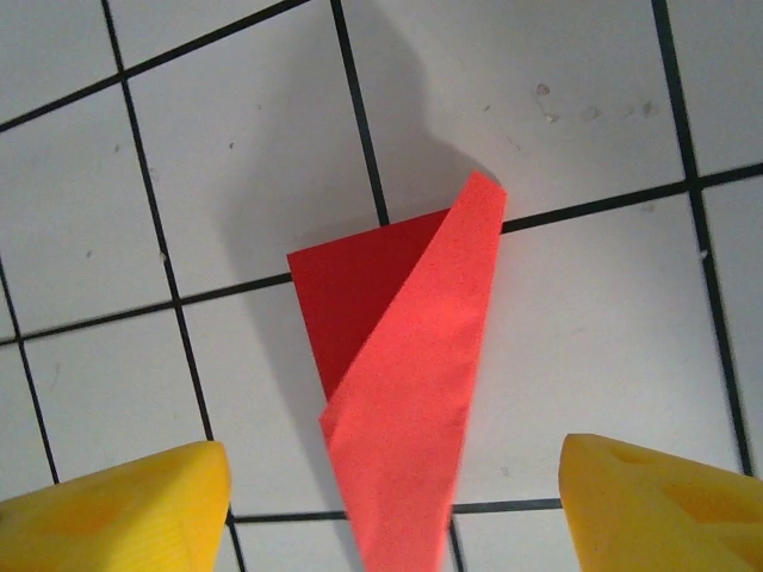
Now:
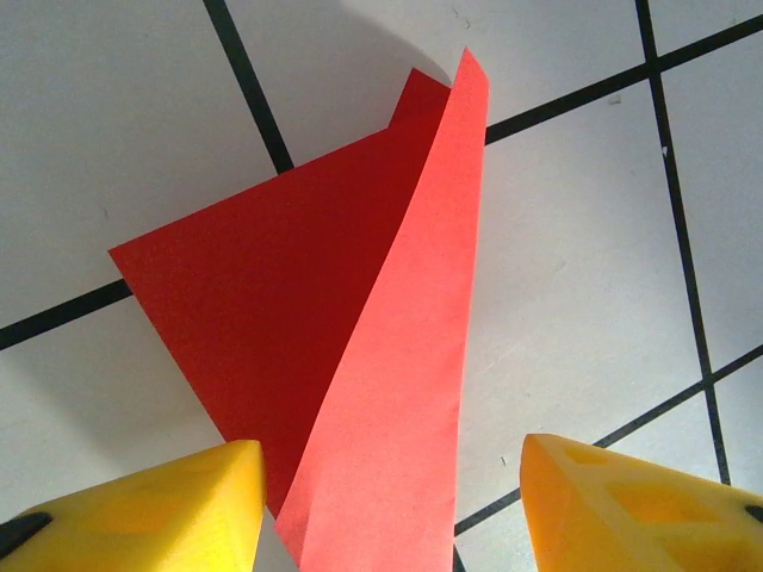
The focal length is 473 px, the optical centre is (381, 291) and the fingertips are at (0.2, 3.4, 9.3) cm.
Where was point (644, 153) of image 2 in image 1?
[678, 254]
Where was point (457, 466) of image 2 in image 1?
[460, 457]
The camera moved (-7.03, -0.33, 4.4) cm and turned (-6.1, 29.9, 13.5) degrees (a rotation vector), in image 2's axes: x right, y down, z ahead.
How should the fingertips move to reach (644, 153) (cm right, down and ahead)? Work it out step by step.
In image 1: (678, 254)
Lens distortion: small
Corrected for the turn = (678, 254) rotated by (6.1, -29.9, -13.5) degrees = (384, 179)
Parallax in x = 384 - 644 = -260 px
Pixels from centre = 384 - 381 = 3 px
Depth = (focal length · move right - pixels from centre · move ahead) / parallax = (473 · (-7.03) - 3 · 4.4) / (-260) = (-3325.19 - 13.2) / (-260) = -3338.39 / (-260) = 12.8 cm
Right of the camera = (x - centre x) · depth / focal length = (644 - 381) · 12.8 / 473 = 7.1 cm
Down from the camera = (y - centre y) · depth / focal length = (153 - 291) · 12.8 / 473 = -3.7 cm
Offset = (right, down, depth) - fingertips = (7.1, -3.7, 12.8) - (0.2, 3.4, 9.3) = (6.9, -7.1, 3.5) cm
Between the fingers? no
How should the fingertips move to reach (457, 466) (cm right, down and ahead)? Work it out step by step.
In image 1: (460, 457)
Lens distortion: small
Corrected for the turn = (460, 457) rotated by (6.1, -29.9, -13.5) degrees = (241, 413)
Parallax in x = 241 - 457 = -216 px
Pixels from centre = 241 - 381 = -140 px
Depth = (focal length · move right - pixels from centre · move ahead) / parallax = (473 · (-7.03) - (-140) · 4.4) / (-216) = (-3325.19 - (-616)) / (-216) = -2709.19 / (-216) = 12.5 cm
Right of the camera = (x - centre x) · depth / focal length = (457 - 381) · 12.5 / 473 = 2.0 cm
Down from the camera = (y - centre y) · depth / focal length = (466 - 291) · 12.5 / 473 = 4.6 cm
Offset = (right, down, depth) - fingertips = (2.0, 4.6, 12.5) - (0.2, 3.4, 9.3) = (1.8, 1.2, 3.2) cm
Between the fingers? no
